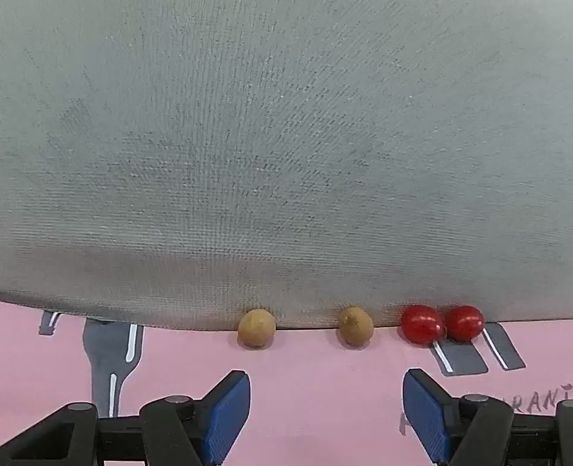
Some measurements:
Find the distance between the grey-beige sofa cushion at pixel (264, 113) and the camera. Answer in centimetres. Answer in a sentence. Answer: Along the camera's viewing axis, the grey-beige sofa cushion at pixel (264, 113) is 26 centimetres out.
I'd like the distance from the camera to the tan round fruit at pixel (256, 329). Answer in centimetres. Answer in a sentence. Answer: In this image, the depth of the tan round fruit at pixel (256, 329) is roughly 31 centimetres.
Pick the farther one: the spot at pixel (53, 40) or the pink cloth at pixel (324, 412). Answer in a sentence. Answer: From the camera's viewpoint, the farther of the spot at pixel (53, 40) and the pink cloth at pixel (324, 412) is the pink cloth at pixel (324, 412).
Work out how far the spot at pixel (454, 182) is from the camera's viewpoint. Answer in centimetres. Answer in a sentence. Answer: The spot at pixel (454, 182) lies at roughly 30 centimetres from the camera.
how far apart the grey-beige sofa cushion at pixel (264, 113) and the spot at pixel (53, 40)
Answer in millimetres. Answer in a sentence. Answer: Going straight from the grey-beige sofa cushion at pixel (264, 113) to the spot at pixel (53, 40) covers 141 millimetres.
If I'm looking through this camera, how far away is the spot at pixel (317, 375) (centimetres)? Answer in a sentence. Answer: The depth of the spot at pixel (317, 375) is 30 centimetres.
